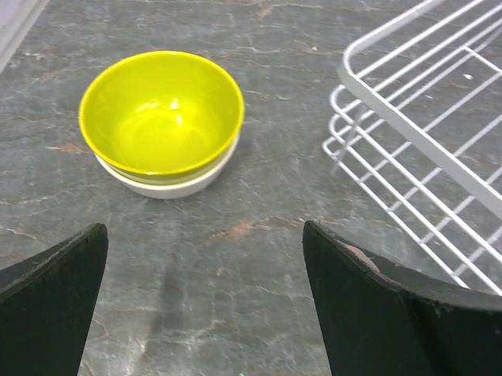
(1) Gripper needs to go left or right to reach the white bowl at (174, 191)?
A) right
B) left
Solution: B
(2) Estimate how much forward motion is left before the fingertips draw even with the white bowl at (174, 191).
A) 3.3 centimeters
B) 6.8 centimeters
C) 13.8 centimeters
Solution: B
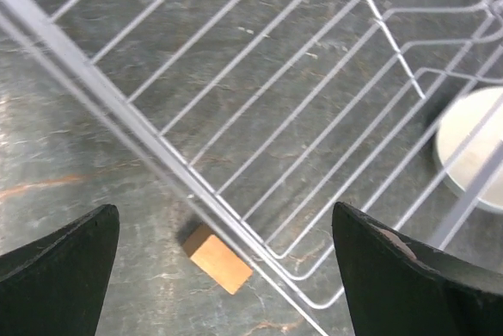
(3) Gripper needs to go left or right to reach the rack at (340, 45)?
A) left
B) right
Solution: B
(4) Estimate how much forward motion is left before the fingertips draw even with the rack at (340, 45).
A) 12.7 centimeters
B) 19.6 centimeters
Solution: B
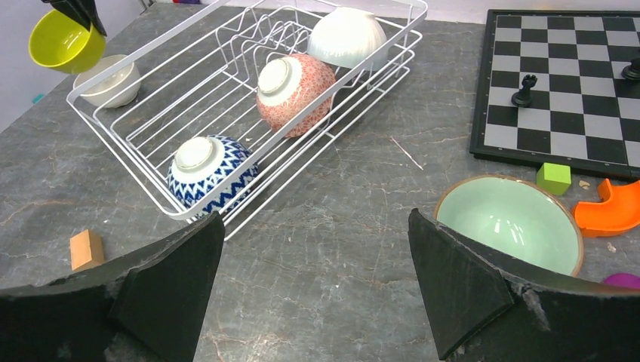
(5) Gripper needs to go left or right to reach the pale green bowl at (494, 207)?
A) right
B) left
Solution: A
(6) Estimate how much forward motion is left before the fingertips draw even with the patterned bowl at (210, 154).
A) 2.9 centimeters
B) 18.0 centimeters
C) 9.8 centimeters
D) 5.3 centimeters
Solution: B
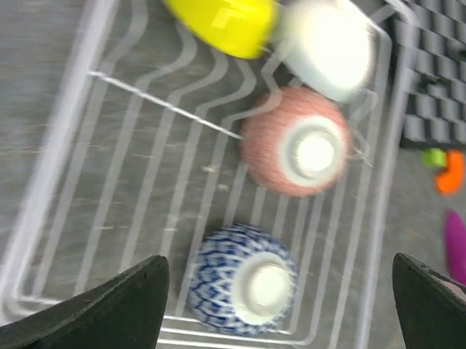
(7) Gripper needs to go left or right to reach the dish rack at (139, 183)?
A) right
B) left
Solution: B
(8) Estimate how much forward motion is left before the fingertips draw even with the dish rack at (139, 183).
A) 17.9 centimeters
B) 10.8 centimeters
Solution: A
